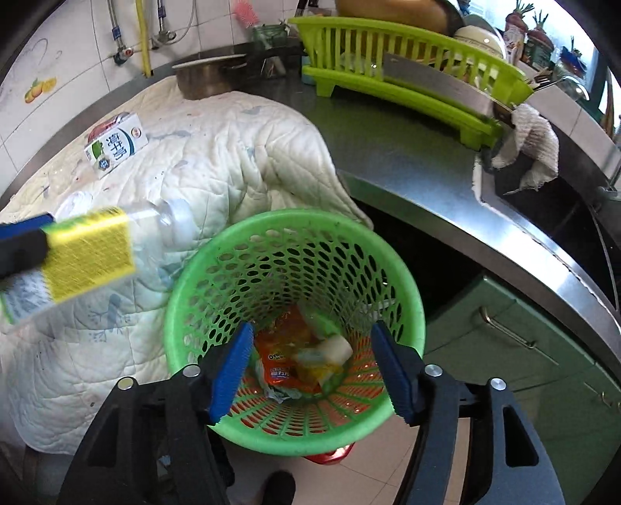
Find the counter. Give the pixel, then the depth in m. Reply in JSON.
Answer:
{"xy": [408, 155], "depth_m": 0.273}

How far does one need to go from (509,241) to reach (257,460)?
95.2 cm

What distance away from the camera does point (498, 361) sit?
12.18 inches

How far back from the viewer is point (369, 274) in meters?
0.30

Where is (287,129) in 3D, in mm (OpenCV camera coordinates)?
(-30, -178, 279)

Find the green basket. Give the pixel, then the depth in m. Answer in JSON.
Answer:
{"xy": [194, 295], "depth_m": 0.256}

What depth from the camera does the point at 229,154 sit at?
254 mm

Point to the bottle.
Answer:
(89, 256)

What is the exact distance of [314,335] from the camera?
15.77 inches

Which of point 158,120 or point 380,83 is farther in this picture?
point 158,120

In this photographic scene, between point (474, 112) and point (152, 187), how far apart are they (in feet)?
1.52

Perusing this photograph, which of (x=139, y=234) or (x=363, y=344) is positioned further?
(x=363, y=344)

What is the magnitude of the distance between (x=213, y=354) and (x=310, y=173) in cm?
23.1

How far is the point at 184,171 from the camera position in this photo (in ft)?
0.78

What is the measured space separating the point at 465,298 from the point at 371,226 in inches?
6.44

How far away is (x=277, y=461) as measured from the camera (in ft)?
2.09

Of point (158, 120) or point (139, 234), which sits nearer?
point (139, 234)

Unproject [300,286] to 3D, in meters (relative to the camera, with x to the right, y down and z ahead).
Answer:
(-0.015, 0.039, 0.407)

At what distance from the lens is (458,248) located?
0.752 feet

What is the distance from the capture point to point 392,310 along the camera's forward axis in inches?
10.36
